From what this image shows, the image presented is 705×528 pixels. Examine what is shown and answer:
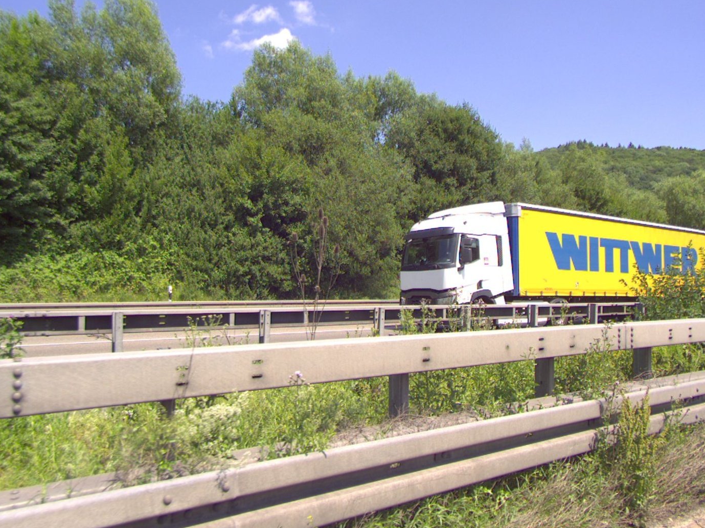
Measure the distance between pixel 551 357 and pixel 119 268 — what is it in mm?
21328

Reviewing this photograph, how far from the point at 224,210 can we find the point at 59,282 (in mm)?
8802

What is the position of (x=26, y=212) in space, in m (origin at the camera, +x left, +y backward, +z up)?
(14.30, -20.99, 2.19)

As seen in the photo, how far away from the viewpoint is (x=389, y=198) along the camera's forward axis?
3433cm

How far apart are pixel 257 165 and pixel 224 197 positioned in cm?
253

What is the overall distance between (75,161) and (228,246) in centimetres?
811

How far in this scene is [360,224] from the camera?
26.8 meters

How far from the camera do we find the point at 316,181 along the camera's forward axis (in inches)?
1028

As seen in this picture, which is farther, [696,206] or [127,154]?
[696,206]

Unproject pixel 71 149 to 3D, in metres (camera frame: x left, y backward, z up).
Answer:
(12.90, -22.24, 5.06)

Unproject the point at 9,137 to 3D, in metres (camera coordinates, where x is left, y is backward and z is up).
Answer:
(13.78, -19.27, 4.91)

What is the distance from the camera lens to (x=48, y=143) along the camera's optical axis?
74.1 feet

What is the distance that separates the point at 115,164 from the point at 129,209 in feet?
6.82

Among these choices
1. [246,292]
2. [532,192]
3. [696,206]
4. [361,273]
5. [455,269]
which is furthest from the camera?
[696,206]

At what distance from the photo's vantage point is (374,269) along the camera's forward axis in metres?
31.2

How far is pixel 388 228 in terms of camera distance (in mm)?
27452

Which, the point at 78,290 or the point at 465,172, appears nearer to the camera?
the point at 78,290

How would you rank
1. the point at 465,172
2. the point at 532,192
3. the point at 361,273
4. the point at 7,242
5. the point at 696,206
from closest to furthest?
the point at 7,242
the point at 361,273
the point at 465,172
the point at 532,192
the point at 696,206

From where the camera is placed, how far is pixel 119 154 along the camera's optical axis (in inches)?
883

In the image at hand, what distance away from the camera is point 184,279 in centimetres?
2192

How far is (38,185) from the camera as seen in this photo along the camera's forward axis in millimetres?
21476

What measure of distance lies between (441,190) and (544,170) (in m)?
18.4
